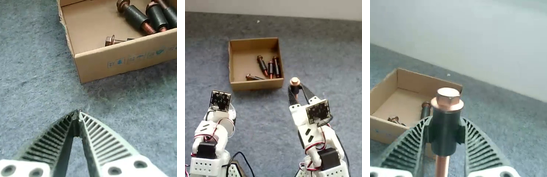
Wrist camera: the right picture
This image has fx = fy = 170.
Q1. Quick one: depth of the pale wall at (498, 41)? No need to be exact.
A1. 17 in

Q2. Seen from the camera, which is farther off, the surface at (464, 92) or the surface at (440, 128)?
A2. the surface at (464, 92)

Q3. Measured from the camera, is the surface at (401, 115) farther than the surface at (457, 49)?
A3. no

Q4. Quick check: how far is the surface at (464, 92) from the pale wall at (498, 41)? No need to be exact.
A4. 6 in

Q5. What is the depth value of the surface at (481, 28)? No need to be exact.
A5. 17 in

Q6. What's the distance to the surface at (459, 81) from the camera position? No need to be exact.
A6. 19 in

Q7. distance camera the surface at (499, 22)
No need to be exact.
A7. 16 in

